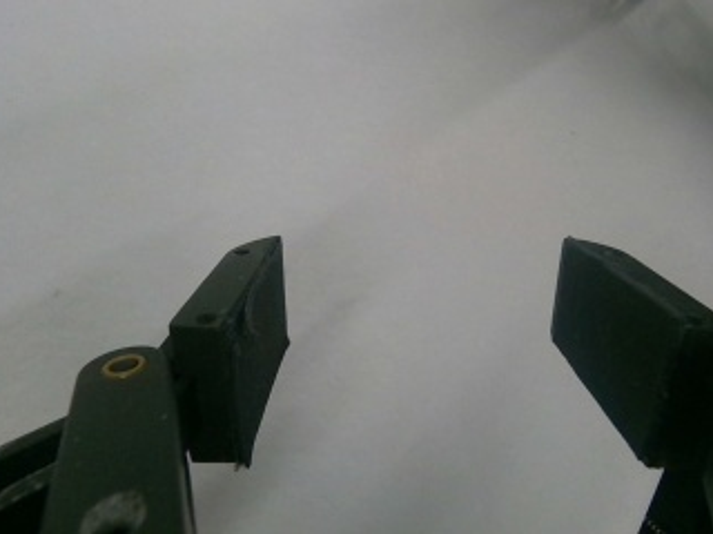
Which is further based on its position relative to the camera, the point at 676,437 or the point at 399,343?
the point at 399,343

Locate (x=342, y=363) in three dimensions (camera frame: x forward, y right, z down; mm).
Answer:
(155, -5, 31)

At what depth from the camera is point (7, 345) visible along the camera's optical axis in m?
0.13

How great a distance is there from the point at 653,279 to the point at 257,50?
0.17m

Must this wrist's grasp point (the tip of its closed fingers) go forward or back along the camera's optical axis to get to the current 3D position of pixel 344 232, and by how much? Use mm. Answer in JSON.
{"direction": "forward", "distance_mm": 62}

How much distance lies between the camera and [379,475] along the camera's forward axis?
0.478 feet

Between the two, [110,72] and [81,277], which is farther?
[110,72]

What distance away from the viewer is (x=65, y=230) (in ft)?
0.47

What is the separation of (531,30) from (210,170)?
200 millimetres

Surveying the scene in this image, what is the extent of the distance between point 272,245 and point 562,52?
9.44 inches

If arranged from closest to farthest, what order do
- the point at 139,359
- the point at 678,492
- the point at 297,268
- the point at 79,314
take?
the point at 139,359 → the point at 79,314 → the point at 297,268 → the point at 678,492

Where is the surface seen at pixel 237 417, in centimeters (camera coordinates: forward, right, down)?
(7.3, -1.8, 2.3)

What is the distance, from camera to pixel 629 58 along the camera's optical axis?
0.933ft

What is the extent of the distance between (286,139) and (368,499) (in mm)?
127

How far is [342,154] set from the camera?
0.613ft

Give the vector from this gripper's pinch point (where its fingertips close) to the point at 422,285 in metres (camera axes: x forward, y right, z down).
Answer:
(0.064, 0.010, 0.000)

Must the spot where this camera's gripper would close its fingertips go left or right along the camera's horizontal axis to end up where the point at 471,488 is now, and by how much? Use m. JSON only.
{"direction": "right", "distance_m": 0.023}

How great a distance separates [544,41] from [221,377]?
26.8 centimetres

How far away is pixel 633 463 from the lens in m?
0.18

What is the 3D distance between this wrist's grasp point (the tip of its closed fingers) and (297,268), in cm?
6.1

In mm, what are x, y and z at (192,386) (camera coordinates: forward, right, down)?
(72, -24, 18)

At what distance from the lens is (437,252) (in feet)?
0.60

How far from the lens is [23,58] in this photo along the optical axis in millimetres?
160

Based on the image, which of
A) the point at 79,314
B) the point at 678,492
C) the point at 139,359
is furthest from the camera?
the point at 678,492

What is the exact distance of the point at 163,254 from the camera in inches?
5.91

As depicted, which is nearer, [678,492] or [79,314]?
[79,314]

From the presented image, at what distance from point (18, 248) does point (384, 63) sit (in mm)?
157
